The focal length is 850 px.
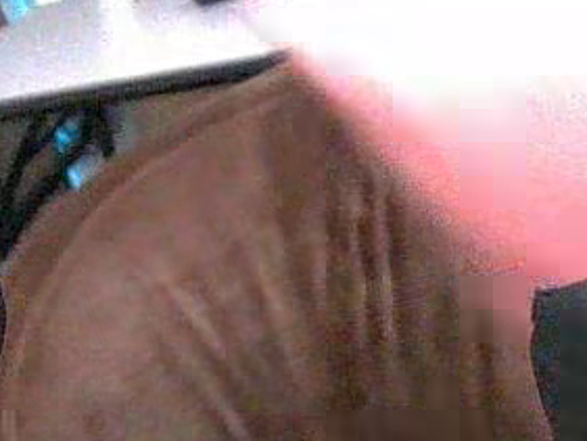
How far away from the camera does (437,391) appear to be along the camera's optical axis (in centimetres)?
72.8

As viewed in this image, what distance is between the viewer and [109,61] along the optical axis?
0.964m

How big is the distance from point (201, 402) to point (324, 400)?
0.360ft

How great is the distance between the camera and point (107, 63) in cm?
95.6

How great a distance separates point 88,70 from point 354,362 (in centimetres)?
45.4

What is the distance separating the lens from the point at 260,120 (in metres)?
0.768

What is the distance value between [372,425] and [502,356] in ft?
0.443

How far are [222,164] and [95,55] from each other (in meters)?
0.343

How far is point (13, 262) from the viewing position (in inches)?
28.78

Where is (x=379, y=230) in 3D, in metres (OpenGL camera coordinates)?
(0.071, -0.009, -0.726)

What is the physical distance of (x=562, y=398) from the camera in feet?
0.315

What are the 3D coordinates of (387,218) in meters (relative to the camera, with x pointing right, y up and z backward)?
(0.077, 0.001, -0.722)

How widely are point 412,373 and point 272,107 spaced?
10.24 inches

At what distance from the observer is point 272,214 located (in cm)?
74.5

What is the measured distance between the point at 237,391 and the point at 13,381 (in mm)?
193

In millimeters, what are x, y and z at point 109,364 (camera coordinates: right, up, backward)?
(-150, -119, -693)

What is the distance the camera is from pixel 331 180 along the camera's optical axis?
29.08 inches

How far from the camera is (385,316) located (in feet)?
2.390
